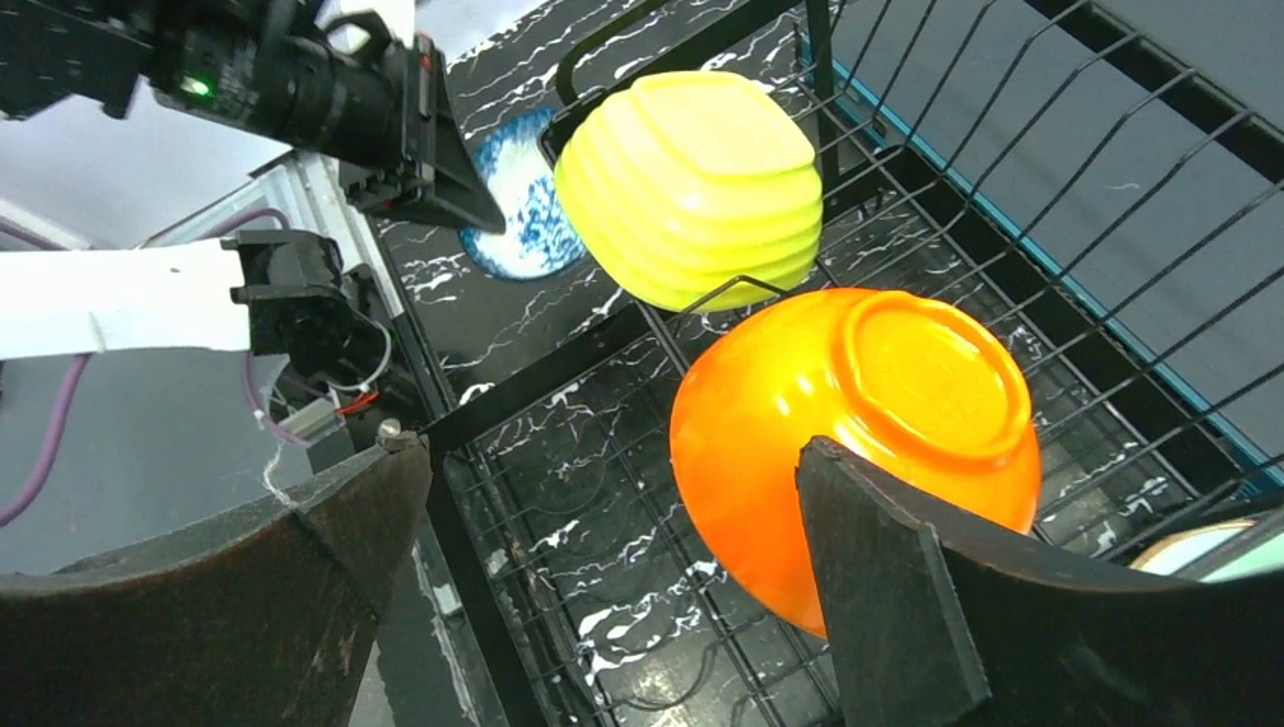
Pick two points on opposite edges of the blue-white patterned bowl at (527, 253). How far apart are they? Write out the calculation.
True span ≈ 10.4 cm
Edge pixels: (497, 130), (530, 279)
Apparent span = sqrt((530 - 497)^2 + (279 - 130)^2) = 153 px
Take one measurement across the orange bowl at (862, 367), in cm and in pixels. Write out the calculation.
True span ≈ 9.7 cm
Edge pixels: (695, 523), (1014, 360)
Apparent span = sqrt((1014 - 695)^2 + (523 - 360)^2) = 358 px
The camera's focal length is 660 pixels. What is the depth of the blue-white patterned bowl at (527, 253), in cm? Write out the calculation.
Distance = focal length * true span / apparent span = 660 * 10.4 / 153 = 44.9 cm
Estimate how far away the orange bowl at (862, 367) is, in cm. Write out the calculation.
Distance = focal length * true span / apparent span = 660 * 9.7 / 358 = 17.9 cm
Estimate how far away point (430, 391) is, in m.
0.546
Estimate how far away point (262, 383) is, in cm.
59.3
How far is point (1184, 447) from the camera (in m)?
0.369
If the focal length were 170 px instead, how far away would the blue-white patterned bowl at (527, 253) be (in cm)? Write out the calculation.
Distance = focal length * true span / apparent span = 170 * 10.4 / 153 = 11.6 cm
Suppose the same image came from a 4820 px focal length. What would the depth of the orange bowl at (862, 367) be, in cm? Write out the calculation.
Distance = focal length * true span / apparent span = 4820 * 9.7 / 358 = 130.6 cm
